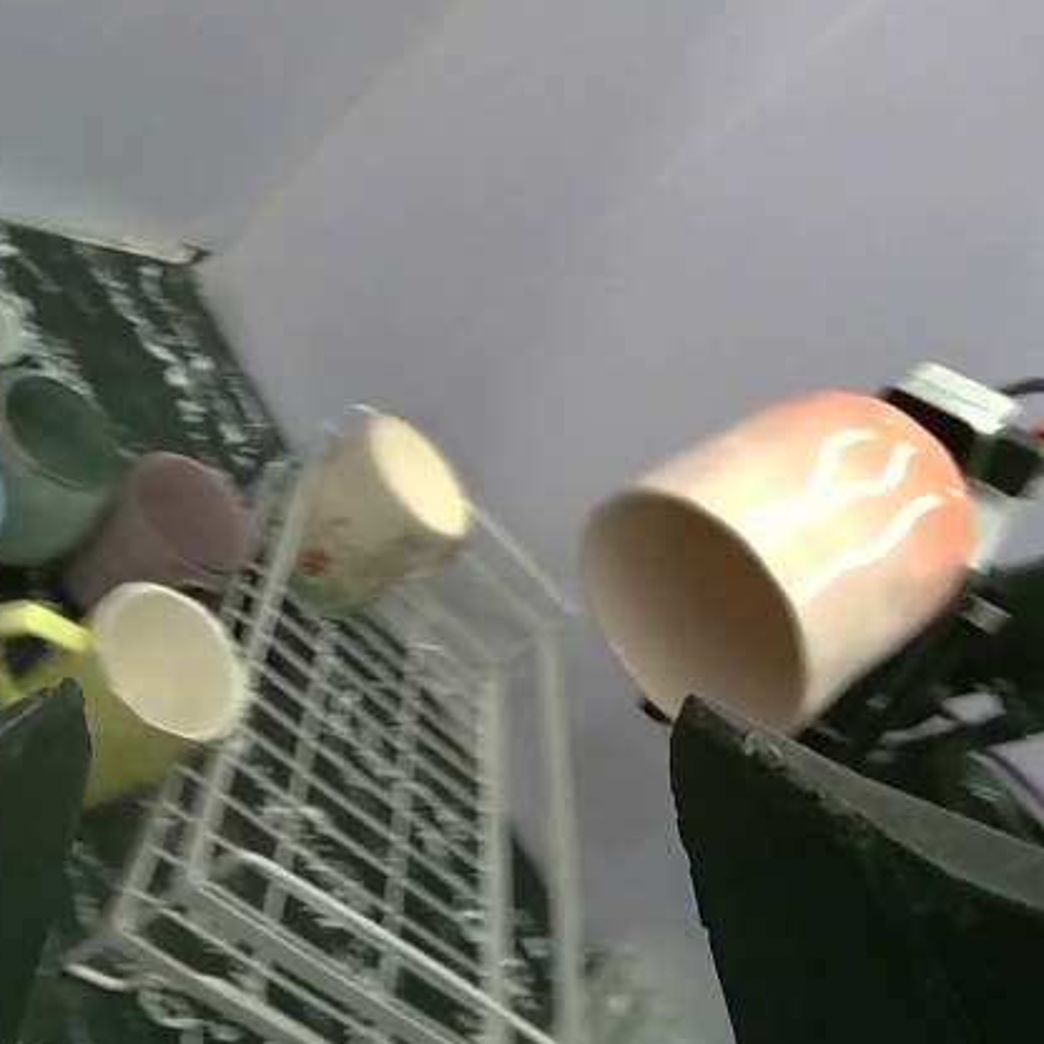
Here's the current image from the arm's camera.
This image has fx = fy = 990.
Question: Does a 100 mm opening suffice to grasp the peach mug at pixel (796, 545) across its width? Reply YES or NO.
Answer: YES

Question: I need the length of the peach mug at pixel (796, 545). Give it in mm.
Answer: 116 mm

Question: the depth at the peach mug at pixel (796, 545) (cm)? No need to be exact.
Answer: 26 cm

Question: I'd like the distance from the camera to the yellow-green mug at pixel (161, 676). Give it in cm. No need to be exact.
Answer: 44 cm

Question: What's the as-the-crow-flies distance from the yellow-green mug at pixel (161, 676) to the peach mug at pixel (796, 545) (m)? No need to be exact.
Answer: 0.28 m

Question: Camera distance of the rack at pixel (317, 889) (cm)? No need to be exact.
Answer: 60 cm

